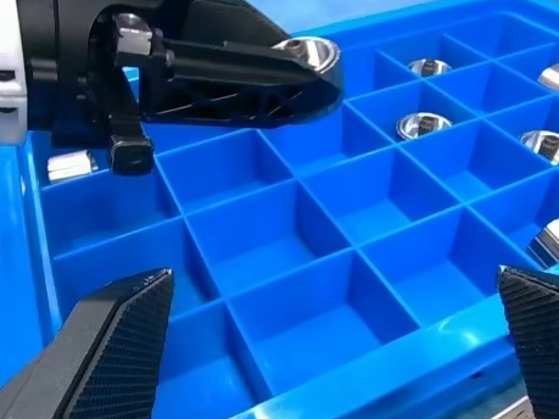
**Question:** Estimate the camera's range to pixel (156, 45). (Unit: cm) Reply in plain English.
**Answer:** Pixel (156, 45) is at a depth of 13.2 cm.

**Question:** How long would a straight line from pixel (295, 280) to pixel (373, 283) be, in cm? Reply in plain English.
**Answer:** The distance of pixel (295, 280) from pixel (373, 283) is about 3.0 cm.

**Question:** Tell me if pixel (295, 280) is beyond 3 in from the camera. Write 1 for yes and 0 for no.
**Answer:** 1

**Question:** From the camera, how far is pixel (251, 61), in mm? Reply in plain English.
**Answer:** The distance from the camera to pixel (251, 61) is 149 mm.

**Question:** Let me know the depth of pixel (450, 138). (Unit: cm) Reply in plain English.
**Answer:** Relative to the camera, pixel (450, 138) sits at a depth of 25.1 cm.

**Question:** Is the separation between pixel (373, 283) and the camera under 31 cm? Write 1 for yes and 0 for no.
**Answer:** 1

